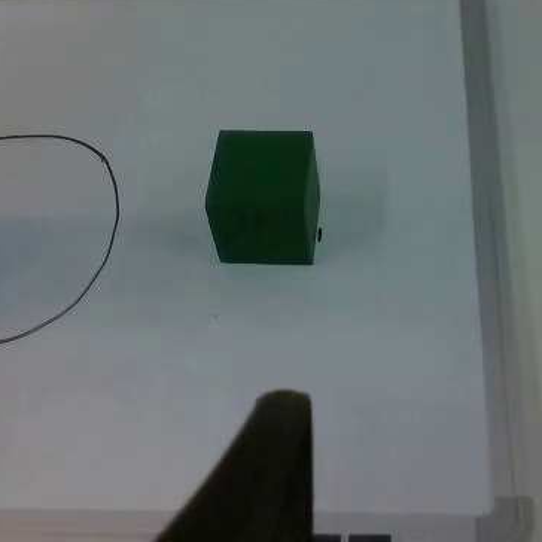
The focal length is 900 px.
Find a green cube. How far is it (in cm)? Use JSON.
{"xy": [264, 195], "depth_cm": 43.1}
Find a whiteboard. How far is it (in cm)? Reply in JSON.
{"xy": [107, 411], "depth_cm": 42.1}
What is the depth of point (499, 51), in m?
0.566
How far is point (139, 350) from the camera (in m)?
0.441
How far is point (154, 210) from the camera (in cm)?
49.6
